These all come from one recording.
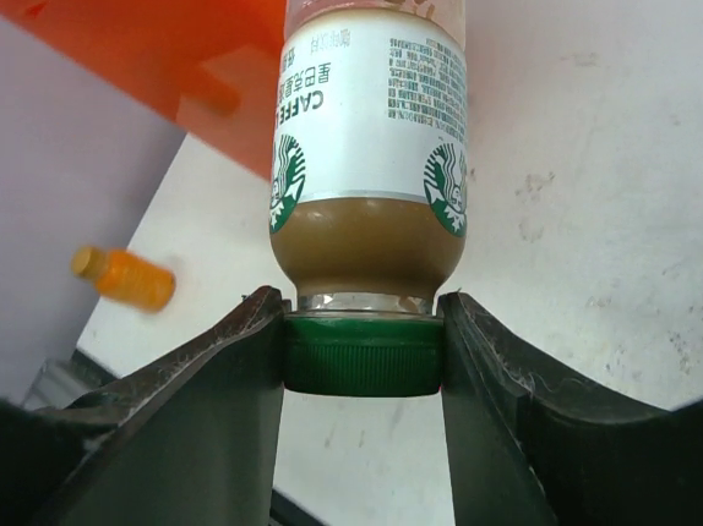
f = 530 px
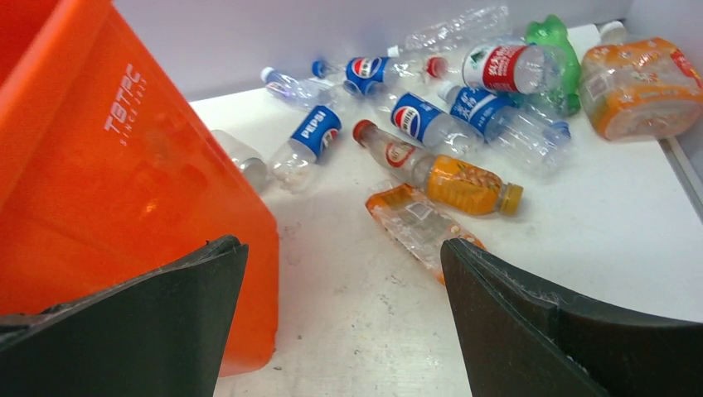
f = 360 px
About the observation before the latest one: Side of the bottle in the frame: left.
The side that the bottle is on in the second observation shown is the right.
